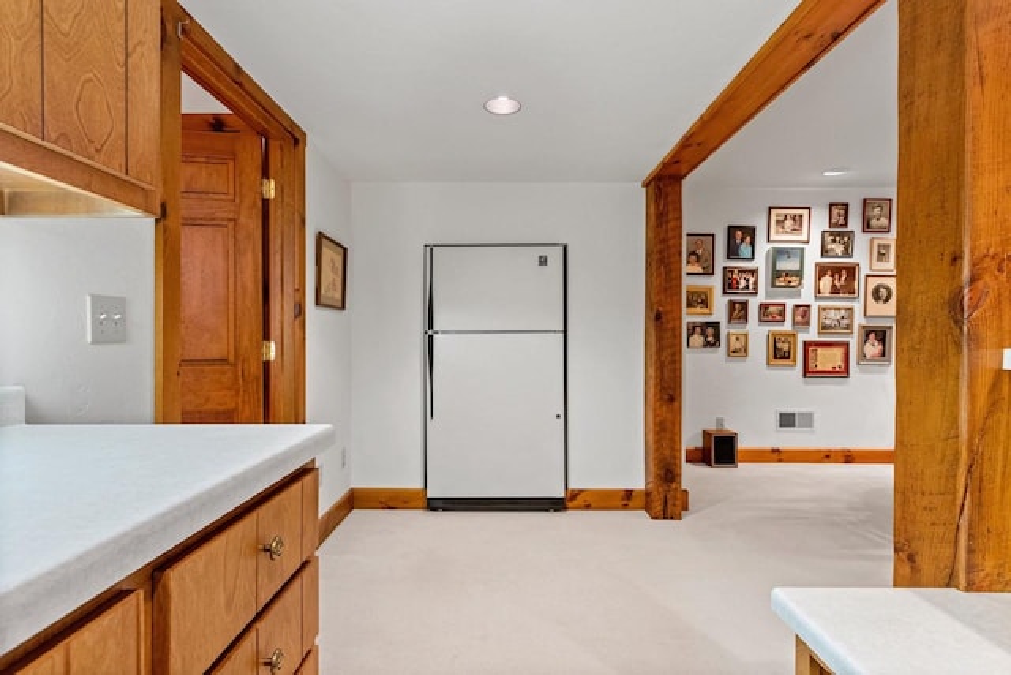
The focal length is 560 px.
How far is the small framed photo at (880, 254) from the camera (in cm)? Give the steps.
Edges: (882, 237), (882, 271)
Actual span ≈ 31.7 cm
Span in pixels = 271 - 237 = 34 px
Depth = focal length · actual span / span in pixels = 560 · 31.7 / 34 = 522.1 cm
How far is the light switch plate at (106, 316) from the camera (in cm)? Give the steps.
Edges: (106, 294), (106, 344)
Actual span ≈ 13.5 cm
Span in pixels = 344 - 294 = 50 px
Depth = focal length · actual span / span in pixels = 560 · 13.5 / 50 = 151.2 cm
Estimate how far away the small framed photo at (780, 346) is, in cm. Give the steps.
Edges: (781, 329), (781, 367)
Actual span ≈ 33.7 cm
Span in pixels = 367 - 329 = 38 px
Depth = focal length · actual span / span in pixels = 560 · 33.7 / 38 = 496.6 cm
